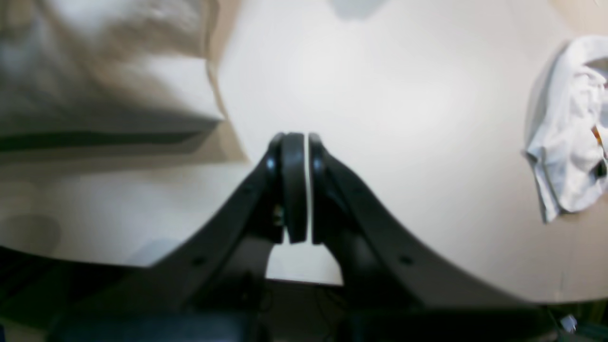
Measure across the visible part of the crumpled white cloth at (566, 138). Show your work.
Real size ~ 25.9 cm
Edge pixels: (566, 45), (566, 212)
Size in pixels = 212 - 45 = 167 px
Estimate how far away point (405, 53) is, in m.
0.280
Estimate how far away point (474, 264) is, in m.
0.325
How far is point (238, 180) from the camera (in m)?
0.211
